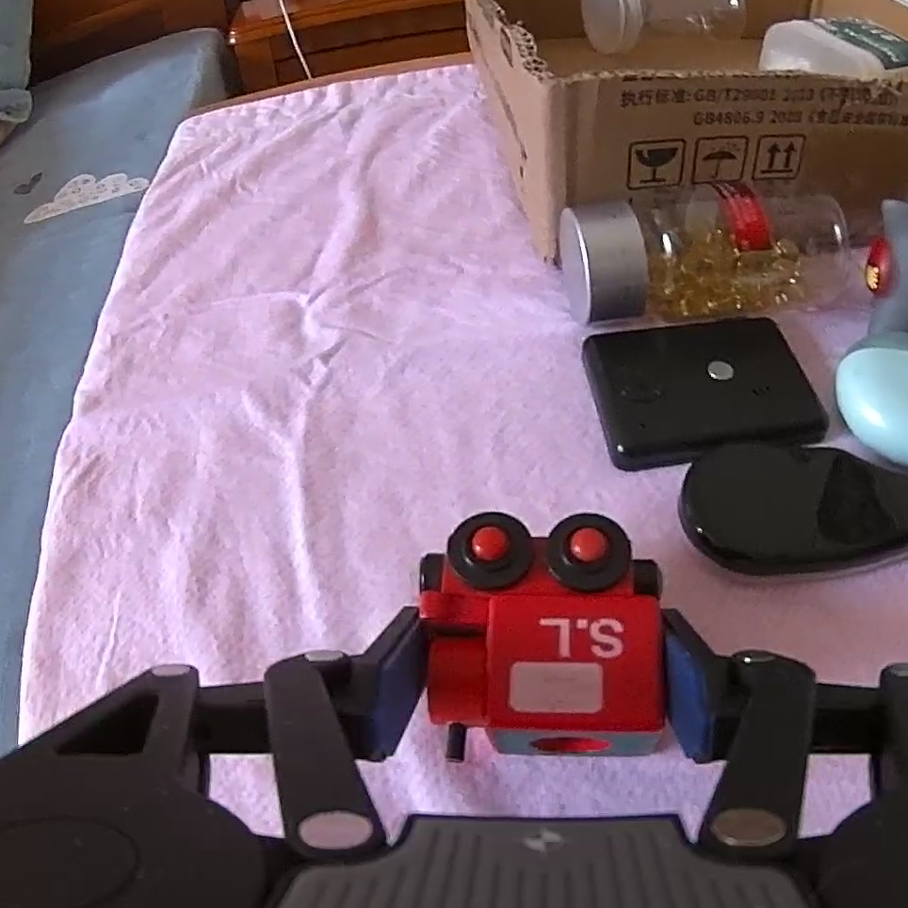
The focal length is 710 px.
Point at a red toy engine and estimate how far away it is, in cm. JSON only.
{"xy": [547, 634], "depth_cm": 13.2}
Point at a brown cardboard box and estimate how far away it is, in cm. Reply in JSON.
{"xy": [584, 120], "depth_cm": 20.2}
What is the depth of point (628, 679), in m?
0.13
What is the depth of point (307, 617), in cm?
17.1
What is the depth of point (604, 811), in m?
0.14
